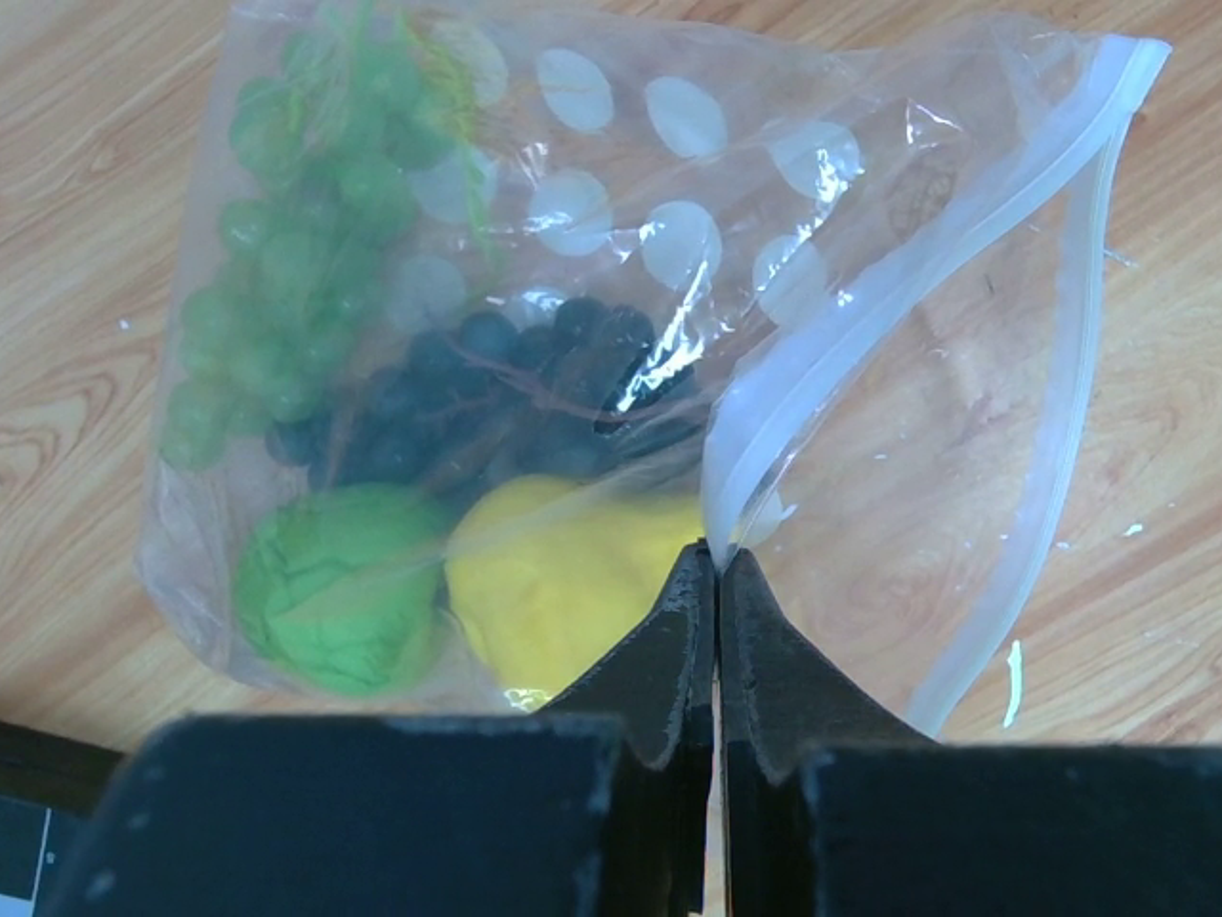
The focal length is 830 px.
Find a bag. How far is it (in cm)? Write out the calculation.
Pixel: (636, 287)
Endpoints: (169, 337), (1090, 378)
Apparent size = √((1090 - 169)² + (378 - 337)²) = 922 px
Real size ≈ 32.1 cm
Depth = focal length × real size / apparent size = 830 × 32.1 / 922 = 28.9 cm
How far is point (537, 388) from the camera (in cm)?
27.3
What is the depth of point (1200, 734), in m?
0.307
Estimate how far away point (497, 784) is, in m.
0.031
